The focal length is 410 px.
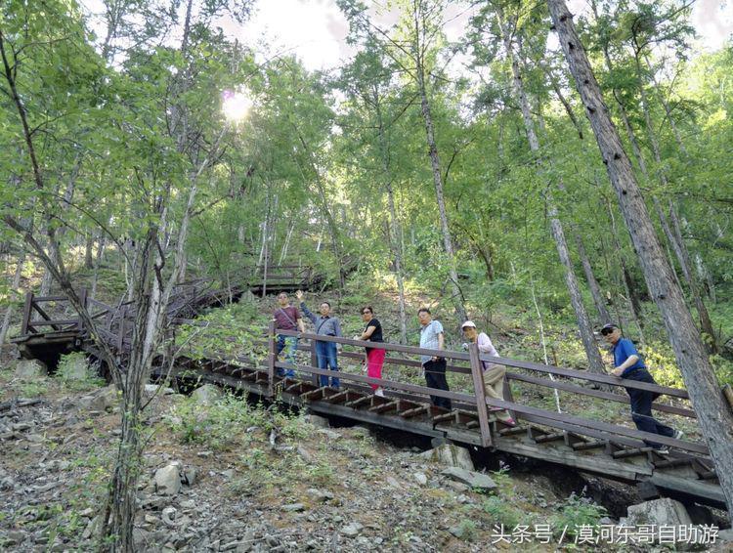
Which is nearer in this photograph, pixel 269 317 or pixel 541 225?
pixel 541 225

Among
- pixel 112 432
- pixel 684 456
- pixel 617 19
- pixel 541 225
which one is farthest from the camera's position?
pixel 617 19

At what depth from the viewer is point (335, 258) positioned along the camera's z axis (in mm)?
17359

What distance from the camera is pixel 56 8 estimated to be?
9.57 feet

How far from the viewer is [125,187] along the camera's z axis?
3.61m

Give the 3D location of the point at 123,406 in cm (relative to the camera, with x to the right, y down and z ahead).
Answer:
(-204, 110, 346)

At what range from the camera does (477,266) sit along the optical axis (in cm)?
1177

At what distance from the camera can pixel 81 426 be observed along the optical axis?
6.65 m

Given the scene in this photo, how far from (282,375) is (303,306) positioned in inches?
58.7

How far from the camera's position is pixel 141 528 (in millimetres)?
4055

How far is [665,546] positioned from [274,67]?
7.13 meters

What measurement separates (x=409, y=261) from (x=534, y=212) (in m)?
3.34

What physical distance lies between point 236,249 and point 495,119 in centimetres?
1136

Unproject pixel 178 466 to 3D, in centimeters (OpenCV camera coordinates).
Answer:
(-233, 236, 510)

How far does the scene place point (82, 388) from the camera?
30.5ft

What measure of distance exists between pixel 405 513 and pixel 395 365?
7320mm

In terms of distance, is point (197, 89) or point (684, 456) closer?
point (197, 89)

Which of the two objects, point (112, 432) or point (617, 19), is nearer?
point (112, 432)

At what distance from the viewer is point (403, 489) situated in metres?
5.26

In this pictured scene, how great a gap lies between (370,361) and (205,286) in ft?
43.7

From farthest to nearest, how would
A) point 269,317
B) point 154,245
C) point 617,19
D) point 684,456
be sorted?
1. point 269,317
2. point 617,19
3. point 684,456
4. point 154,245

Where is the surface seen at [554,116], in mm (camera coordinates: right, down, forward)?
(8624, -7325, 18844)

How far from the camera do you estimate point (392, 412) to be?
277 inches
